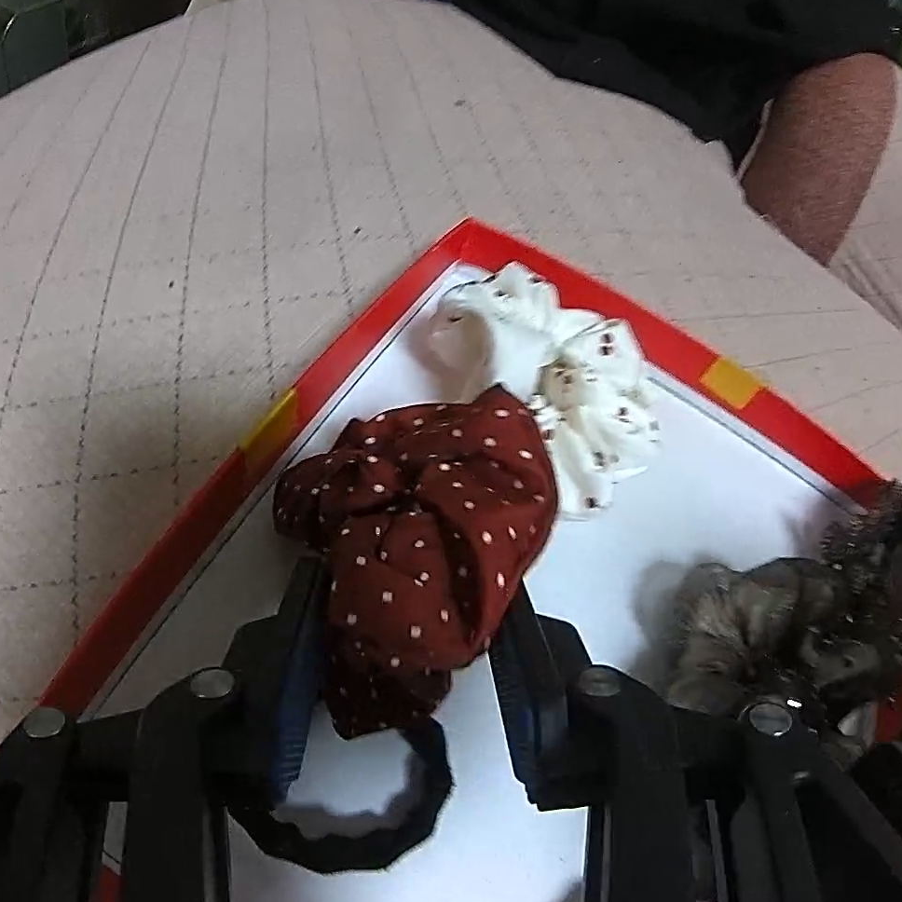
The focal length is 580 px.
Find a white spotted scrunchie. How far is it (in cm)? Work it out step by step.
Pixel: (576, 368)
Endpoints: (474, 282), (640, 470)
Apparent span = sqrt((640 - 474)**2 + (470 - 282)**2) = 251 px
True span ~ 8.5 cm
Depth = focal length * true span / apparent span = 580 * 8.5 / 251 = 19.6 cm
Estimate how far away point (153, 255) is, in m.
0.229
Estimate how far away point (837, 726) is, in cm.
11.5
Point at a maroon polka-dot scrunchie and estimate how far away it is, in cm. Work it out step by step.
Pixel: (430, 507)
Endpoints: (330, 587), (552, 525)
Apparent span = sqrt((552 - 330)**2 + (587 - 525)**2) = 230 px
True span ~ 4.6 cm
Depth = focal length * true span / apparent span = 580 * 4.6 / 230 = 11.6 cm
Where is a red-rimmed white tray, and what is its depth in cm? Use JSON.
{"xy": [726, 494], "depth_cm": 20.8}
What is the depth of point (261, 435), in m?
0.154
